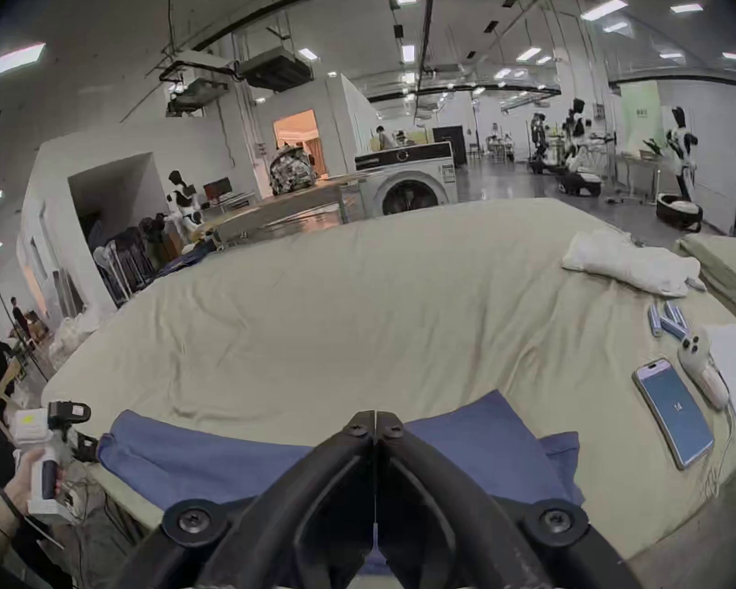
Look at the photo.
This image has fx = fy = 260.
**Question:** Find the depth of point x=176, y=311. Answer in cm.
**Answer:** 67.3

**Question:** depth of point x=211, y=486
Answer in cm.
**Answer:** 21.1

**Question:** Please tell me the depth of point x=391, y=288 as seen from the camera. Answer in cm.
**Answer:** 53.1

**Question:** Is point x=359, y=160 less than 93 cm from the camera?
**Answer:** no

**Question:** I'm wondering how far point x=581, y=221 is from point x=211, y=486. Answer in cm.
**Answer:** 108.0

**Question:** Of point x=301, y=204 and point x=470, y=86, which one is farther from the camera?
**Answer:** point x=470, y=86

